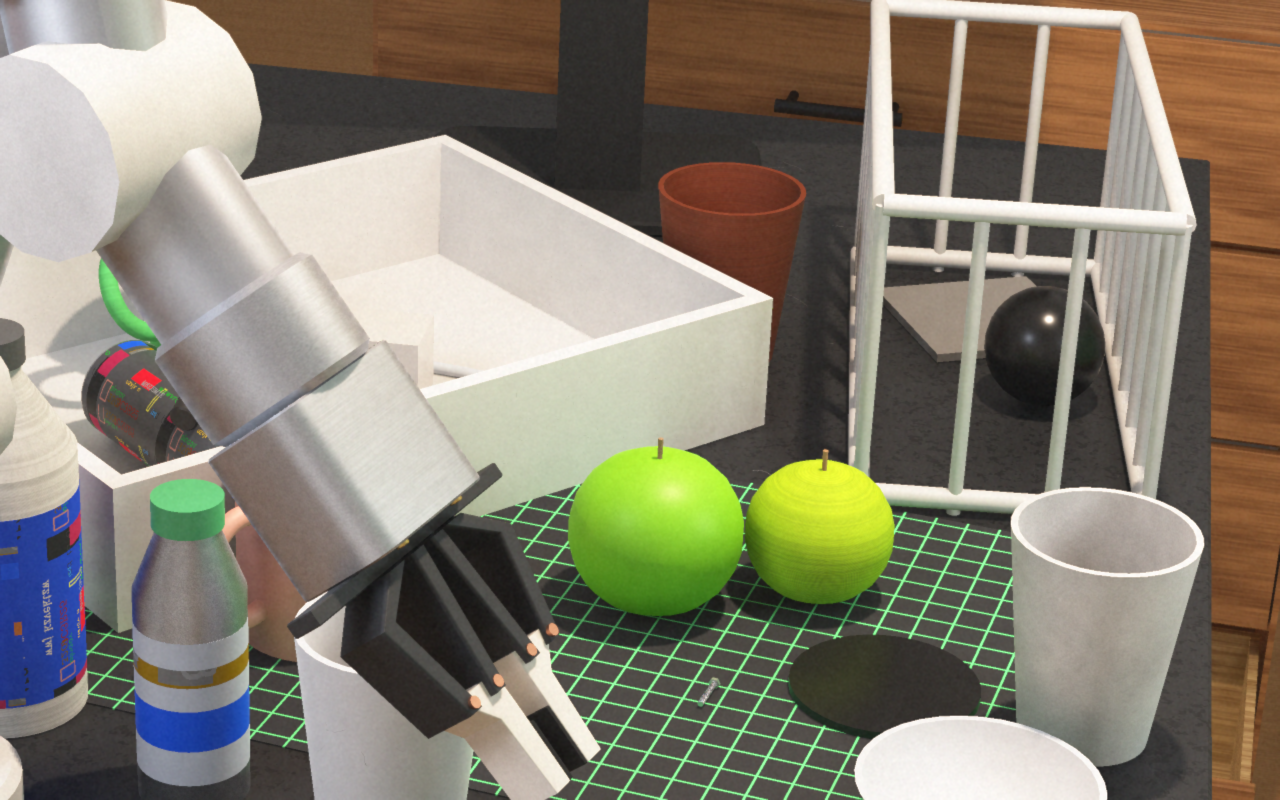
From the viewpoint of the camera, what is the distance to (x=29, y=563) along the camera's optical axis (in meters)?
1.225

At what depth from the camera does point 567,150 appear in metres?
1.851

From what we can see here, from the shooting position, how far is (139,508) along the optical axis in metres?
1.324

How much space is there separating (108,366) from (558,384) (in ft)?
0.766

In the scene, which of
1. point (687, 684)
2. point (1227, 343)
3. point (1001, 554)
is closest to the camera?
point (687, 684)

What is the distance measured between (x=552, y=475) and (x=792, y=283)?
326 millimetres

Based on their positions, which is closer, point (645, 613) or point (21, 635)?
point (21, 635)

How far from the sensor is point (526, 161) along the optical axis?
1.904m

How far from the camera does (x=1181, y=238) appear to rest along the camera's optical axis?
141.6cm

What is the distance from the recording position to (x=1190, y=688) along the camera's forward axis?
4.401 ft

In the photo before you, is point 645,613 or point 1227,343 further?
point 1227,343

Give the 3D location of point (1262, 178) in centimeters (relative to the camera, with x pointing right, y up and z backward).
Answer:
(48.7, 17.3, -226.2)

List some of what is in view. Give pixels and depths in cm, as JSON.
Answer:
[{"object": "bolt", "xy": [709, 690], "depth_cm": 131.2}, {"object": "bottle", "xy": [191, 651], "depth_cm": 117.5}]

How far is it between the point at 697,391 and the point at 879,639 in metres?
0.225

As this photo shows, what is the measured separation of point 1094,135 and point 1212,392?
238 mm

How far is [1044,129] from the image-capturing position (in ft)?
7.499

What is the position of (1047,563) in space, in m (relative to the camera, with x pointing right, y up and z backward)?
(0.174, -0.070, -1.231)

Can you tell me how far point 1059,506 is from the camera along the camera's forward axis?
1.291 metres
